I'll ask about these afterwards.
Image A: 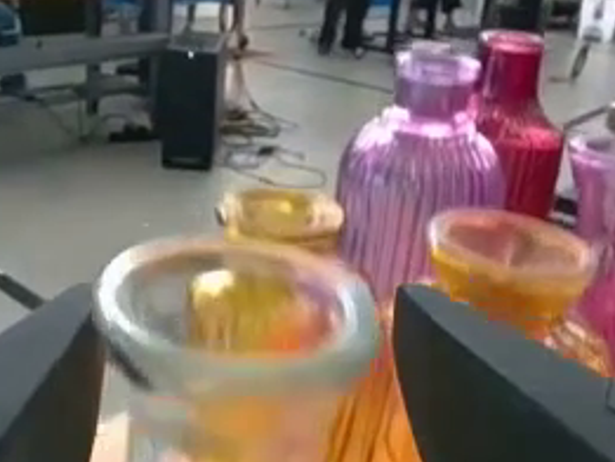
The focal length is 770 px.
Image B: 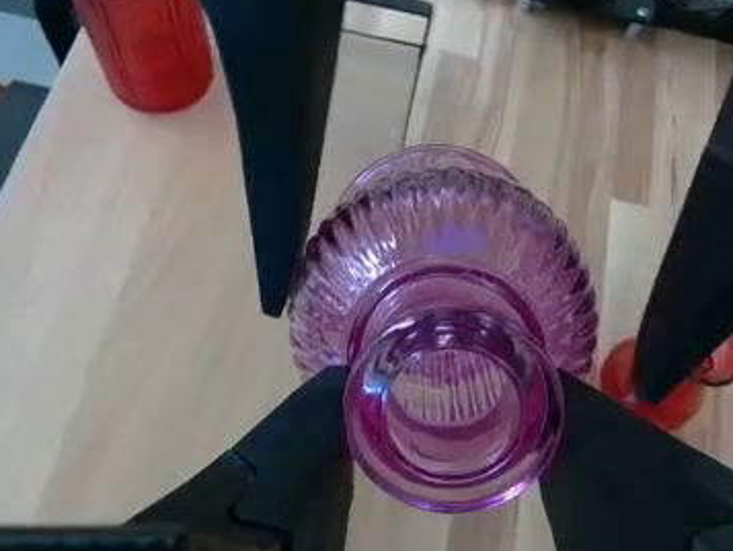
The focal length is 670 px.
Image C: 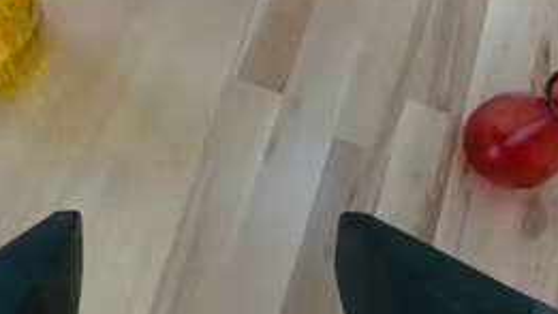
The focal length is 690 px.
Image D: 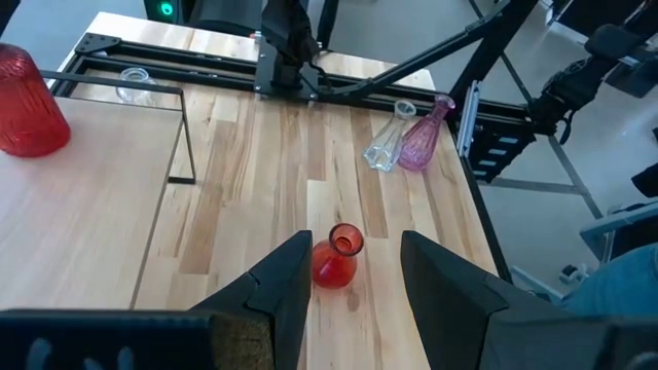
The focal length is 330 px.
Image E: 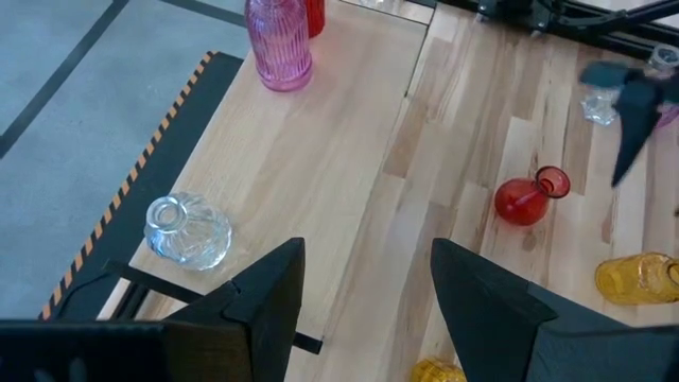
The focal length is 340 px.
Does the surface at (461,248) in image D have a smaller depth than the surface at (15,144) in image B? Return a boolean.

true

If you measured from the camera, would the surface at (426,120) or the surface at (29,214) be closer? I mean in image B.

surface at (29,214)

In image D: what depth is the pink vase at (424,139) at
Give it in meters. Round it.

0.6

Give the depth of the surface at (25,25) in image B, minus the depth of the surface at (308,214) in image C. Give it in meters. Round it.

1.1

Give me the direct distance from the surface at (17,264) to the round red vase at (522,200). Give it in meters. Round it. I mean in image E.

1.7

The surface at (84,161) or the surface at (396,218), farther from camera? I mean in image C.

surface at (396,218)

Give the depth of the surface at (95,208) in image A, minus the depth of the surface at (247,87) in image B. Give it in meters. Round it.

2.9

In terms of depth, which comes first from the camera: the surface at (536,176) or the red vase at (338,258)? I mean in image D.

red vase at (338,258)

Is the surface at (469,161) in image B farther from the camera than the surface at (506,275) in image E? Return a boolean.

true

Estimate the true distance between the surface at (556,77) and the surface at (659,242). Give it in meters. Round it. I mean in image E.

0.3

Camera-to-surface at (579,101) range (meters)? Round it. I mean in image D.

0.7

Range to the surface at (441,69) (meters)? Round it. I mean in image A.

0.3

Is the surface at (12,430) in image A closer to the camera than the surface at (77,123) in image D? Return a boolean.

true

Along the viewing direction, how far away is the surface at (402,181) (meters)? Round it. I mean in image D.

0.6

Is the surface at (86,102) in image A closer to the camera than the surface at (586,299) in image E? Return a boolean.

false

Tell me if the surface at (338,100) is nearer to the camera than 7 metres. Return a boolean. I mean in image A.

true

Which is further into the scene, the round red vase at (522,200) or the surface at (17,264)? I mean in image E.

surface at (17,264)

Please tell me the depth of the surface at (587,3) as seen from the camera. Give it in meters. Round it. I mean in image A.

5.7

